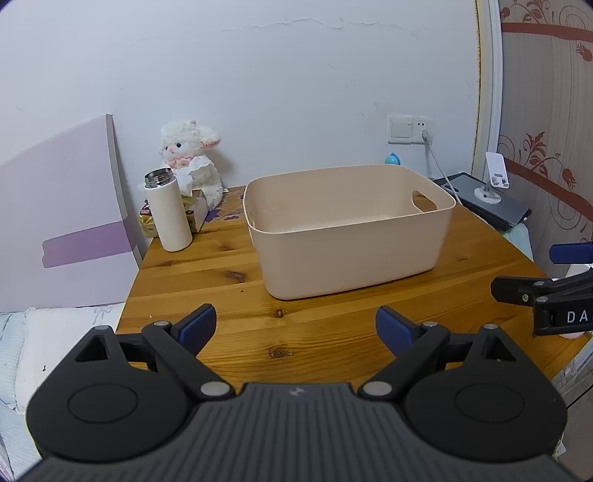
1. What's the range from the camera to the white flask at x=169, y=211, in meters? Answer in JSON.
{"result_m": 0.459}
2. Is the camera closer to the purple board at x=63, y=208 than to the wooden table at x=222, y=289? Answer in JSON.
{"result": false}
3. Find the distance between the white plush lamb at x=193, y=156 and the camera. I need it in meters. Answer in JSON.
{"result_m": 0.593}
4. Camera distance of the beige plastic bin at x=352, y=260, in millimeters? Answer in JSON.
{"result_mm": 333}
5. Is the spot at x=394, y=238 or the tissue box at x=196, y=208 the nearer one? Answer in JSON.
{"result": "spot at x=394, y=238"}
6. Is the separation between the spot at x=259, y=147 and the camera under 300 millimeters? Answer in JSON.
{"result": false}
